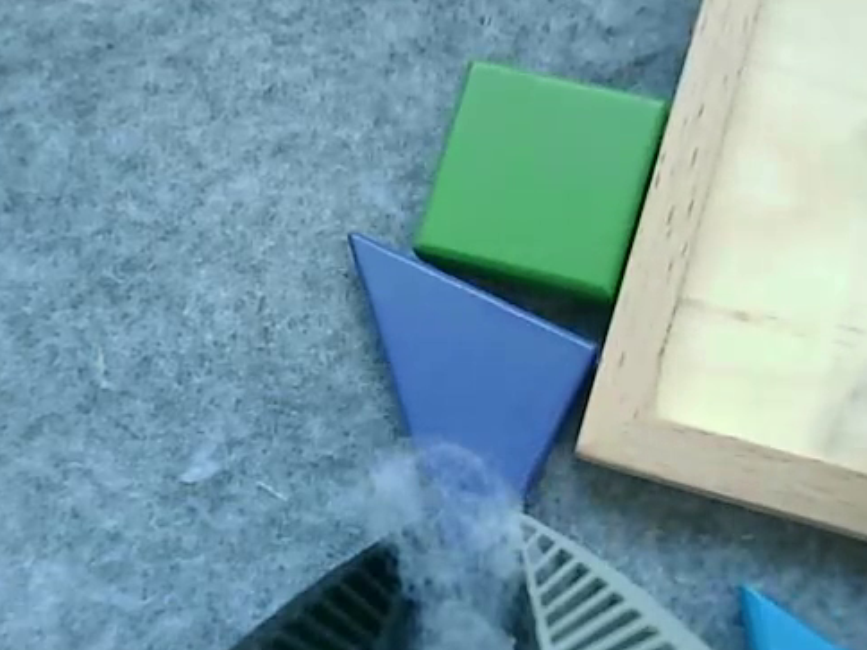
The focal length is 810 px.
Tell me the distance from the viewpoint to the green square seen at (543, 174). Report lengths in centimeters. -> It's about 13.3 cm away.
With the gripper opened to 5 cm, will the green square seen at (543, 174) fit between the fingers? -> yes
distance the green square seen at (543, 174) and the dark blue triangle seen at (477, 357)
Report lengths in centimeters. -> Roughly 3.2 cm.
